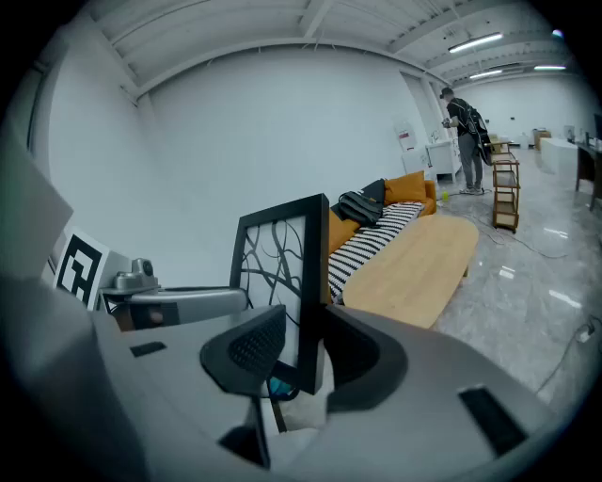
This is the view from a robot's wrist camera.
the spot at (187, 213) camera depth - 39.8in
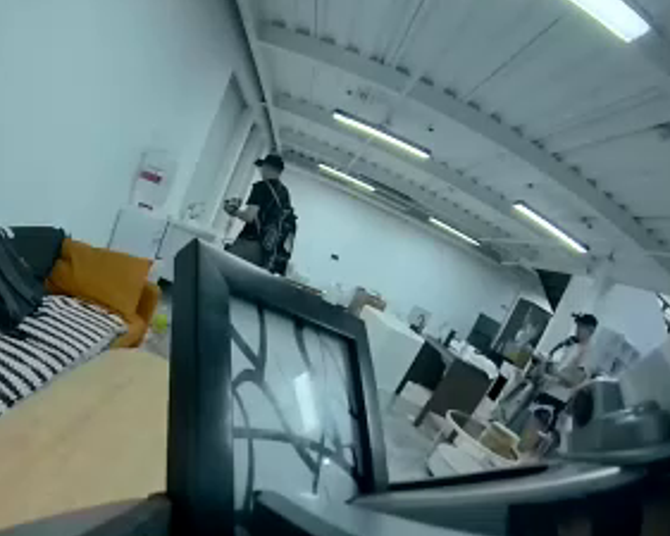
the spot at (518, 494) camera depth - 4.1in
